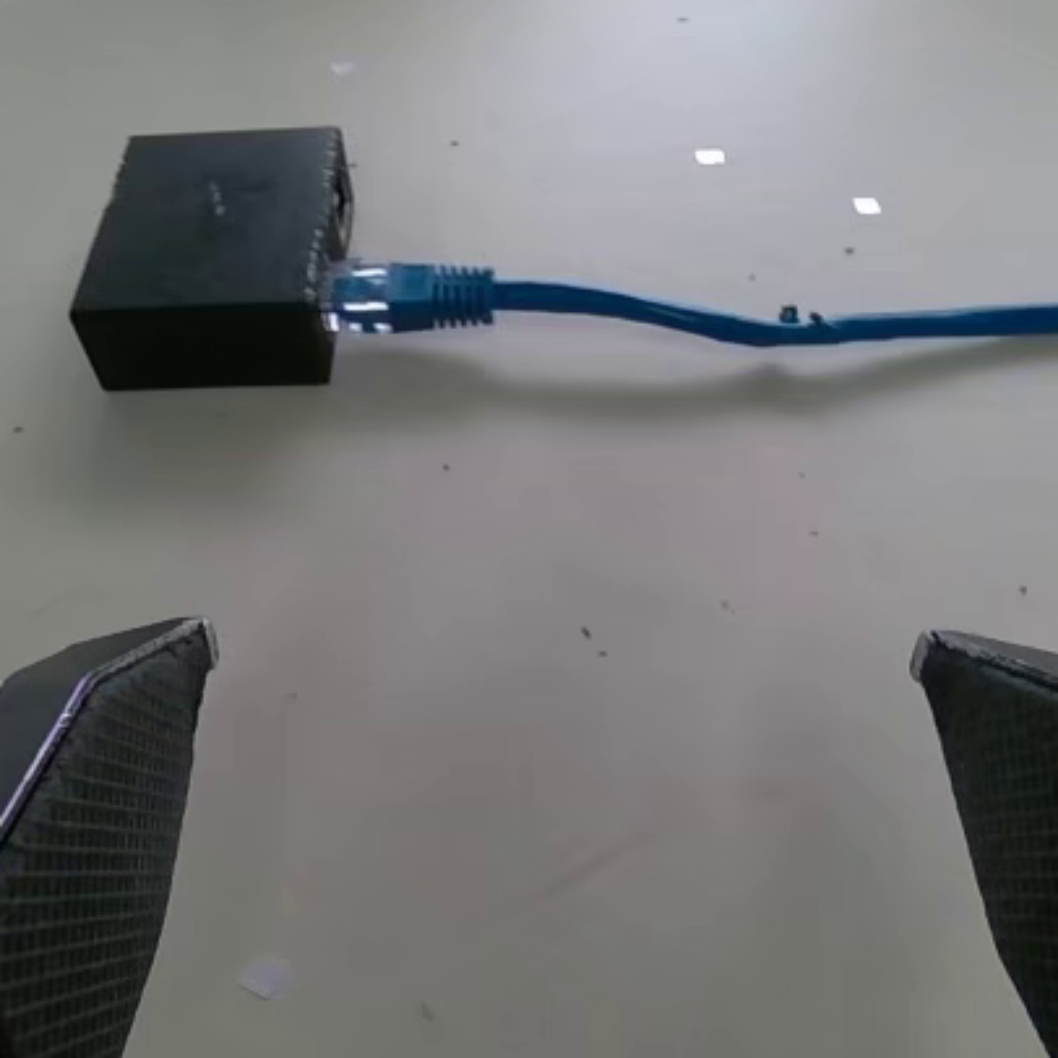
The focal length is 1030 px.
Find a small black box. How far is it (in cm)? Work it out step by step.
Location: (220, 235)
Opposite edges: (88, 263), (345, 255)
Span in the image = √((345 − 88)² + (263 − 255)²) = 257 px
True span ≈ 4.9 cm
Depth = focal length × true span ÷ span in the image = 1030 × 4.9 ÷ 257 = 19.6 cm
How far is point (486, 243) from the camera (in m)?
0.21
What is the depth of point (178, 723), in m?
0.09
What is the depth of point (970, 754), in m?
0.09
